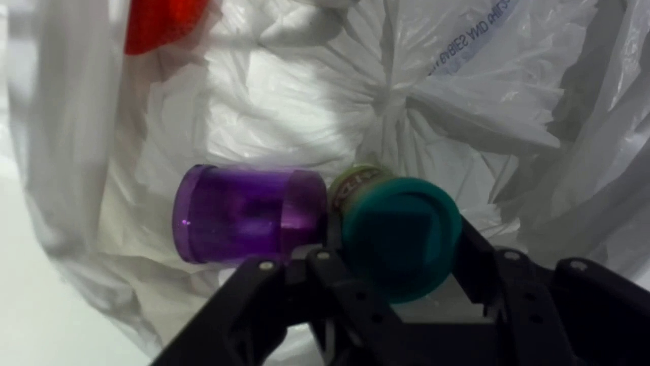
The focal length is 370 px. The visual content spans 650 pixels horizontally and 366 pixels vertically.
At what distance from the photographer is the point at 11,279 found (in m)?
0.202

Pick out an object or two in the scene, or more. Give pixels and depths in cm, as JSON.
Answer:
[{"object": "purple translucent container", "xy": [249, 216], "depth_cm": 14.3}, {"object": "teal-lidded can", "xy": [406, 218], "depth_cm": 14.3}]

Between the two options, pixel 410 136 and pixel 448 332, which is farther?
pixel 410 136

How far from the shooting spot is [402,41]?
0.171 metres

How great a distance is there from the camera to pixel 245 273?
11.4 centimetres

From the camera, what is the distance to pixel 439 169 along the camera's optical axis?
18.7 centimetres

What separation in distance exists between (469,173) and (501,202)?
2.3cm

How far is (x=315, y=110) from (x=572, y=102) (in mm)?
125

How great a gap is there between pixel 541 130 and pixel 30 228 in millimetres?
264

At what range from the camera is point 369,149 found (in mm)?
185

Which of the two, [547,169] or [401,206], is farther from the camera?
[547,169]

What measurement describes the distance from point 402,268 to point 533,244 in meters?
0.080

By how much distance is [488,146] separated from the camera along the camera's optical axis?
186 millimetres

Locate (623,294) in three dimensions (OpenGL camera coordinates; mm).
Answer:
(82, -30, -103)

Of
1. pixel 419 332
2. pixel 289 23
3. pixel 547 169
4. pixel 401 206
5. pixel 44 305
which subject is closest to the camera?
pixel 419 332

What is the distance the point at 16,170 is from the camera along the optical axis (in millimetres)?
184

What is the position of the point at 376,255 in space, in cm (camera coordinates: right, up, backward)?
(1.9, -2.7, -14.4)

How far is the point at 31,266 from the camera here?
0.200 meters
